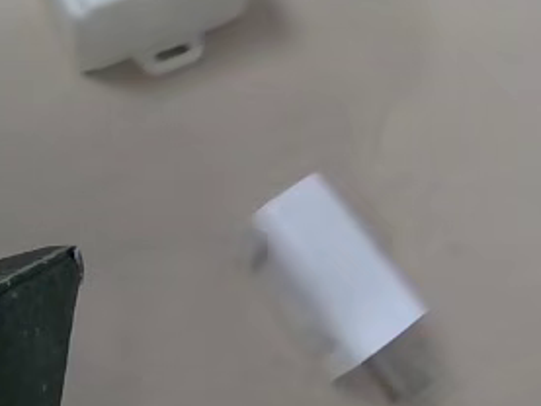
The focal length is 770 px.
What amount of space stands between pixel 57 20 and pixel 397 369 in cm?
13.2

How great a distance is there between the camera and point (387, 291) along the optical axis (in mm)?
188

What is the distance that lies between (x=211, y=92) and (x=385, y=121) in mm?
52

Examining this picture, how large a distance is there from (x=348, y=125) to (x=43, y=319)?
151mm

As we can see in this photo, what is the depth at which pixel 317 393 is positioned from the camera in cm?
19.6

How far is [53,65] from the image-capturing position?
21.9 centimetres

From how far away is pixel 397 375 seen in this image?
0.659 ft

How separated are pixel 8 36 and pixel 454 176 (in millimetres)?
136

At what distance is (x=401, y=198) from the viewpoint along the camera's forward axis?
22.3cm

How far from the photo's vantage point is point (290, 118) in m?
0.23

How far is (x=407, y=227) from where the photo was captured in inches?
8.63

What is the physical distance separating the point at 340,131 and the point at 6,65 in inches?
3.83

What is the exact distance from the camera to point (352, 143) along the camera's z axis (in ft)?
0.74

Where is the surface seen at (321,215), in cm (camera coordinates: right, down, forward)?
(1.3, 0.3, 19.3)

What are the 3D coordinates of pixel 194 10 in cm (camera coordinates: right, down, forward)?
(-2.1, -5.4, 21.4)

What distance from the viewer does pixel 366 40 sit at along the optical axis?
0.24m

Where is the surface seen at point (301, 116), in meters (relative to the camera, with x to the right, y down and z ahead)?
(0.009, -0.026, 0.227)
